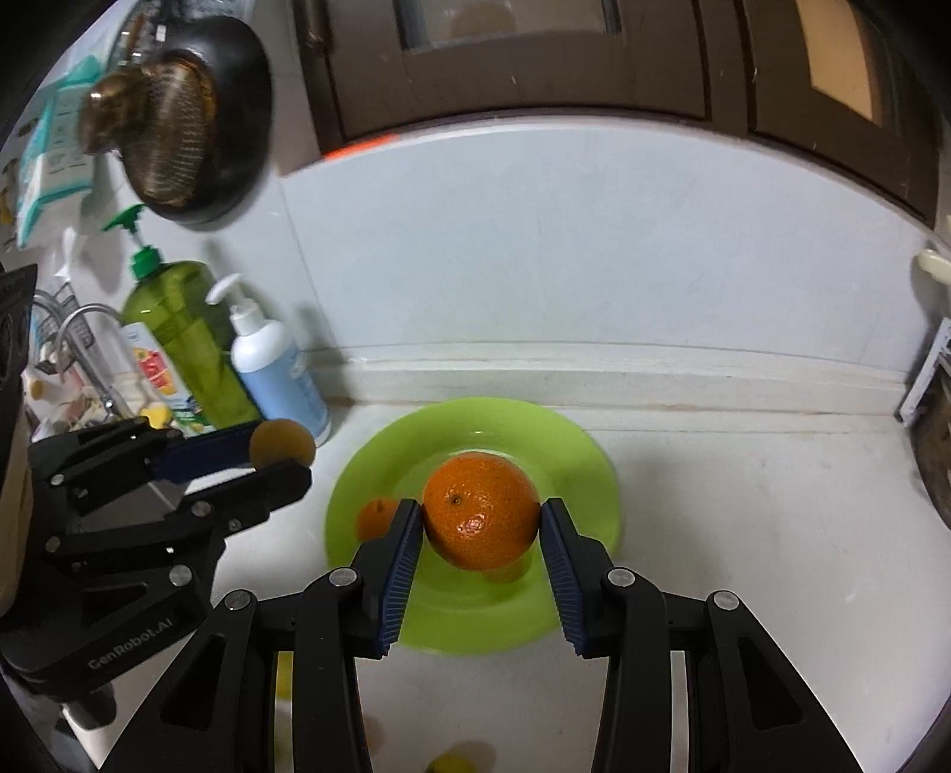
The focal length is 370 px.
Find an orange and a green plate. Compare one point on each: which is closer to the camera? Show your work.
Orange: at (480, 503), depth ≈ 10.9 cm
Green plate: at (457, 613), depth ≈ 20.8 cm
Compare the depths: 10.9 < 20.8
Closer to the camera: orange
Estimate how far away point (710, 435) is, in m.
0.294
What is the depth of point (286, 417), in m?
0.306
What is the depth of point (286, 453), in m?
0.129
